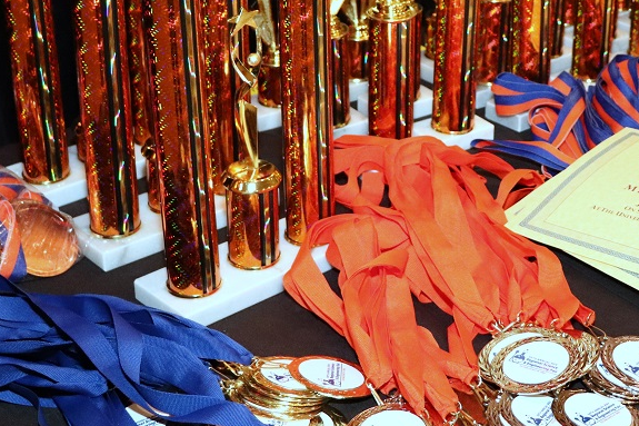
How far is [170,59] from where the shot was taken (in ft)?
3.01

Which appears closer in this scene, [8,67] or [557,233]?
[557,233]

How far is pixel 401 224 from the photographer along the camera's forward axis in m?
0.98

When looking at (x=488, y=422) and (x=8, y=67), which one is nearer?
(x=488, y=422)

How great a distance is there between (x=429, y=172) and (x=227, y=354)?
0.29 meters

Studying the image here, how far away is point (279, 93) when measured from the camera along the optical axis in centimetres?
121

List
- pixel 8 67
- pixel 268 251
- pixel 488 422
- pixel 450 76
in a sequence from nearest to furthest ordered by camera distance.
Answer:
pixel 488 422
pixel 268 251
pixel 450 76
pixel 8 67

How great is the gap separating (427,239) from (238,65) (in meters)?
0.21

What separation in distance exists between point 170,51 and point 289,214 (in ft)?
0.59

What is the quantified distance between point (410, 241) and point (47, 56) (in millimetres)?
367

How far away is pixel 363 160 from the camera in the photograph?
1.09 meters

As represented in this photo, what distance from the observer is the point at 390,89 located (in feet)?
3.62

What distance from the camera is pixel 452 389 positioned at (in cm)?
84

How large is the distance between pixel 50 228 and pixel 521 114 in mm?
490

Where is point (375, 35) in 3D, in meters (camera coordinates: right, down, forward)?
(0.05, -0.17, 1.08)

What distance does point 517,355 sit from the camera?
85cm

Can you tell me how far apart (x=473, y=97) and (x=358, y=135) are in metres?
0.13

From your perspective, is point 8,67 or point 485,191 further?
point 8,67

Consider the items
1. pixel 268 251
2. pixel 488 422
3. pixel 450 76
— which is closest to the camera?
pixel 488 422

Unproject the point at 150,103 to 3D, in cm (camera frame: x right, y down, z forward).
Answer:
(-13, -9, 94)

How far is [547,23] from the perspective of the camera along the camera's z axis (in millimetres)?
1223

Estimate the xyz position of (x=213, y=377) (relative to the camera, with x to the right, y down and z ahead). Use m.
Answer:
(-0.07, 0.11, 0.80)

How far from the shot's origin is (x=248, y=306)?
0.95 metres
